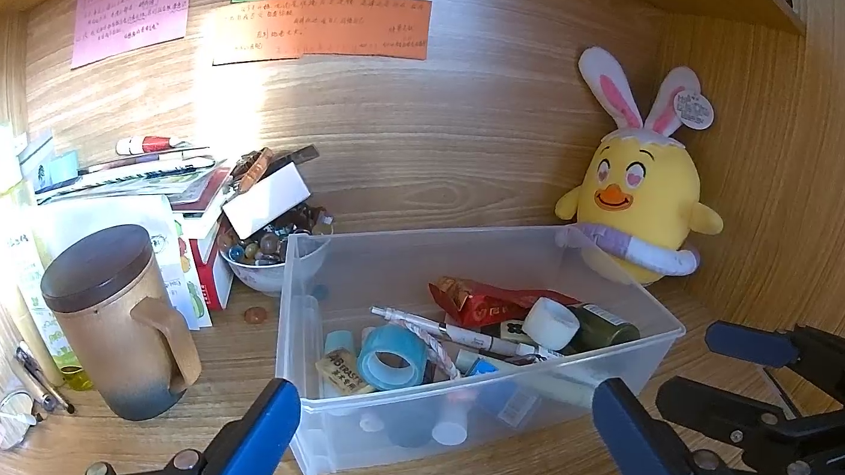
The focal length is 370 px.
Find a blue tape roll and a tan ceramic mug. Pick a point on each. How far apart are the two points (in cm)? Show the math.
Blue tape roll: at (392, 339), depth ≈ 20.2 cm
Tan ceramic mug: at (141, 328), depth ≈ 16.0 cm
Gap across the image ≈ 14.8 cm
Depth gap = 20.2 − 16.0 = 4.2 cm
Distance = √(gap across the image² + depth gap²) = √(14.8² + 4.2²) = 15.4 cm
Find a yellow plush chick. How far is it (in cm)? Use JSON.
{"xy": [635, 204], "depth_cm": 33.5}
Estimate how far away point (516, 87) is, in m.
0.361
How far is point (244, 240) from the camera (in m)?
0.280
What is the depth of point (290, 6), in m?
0.245
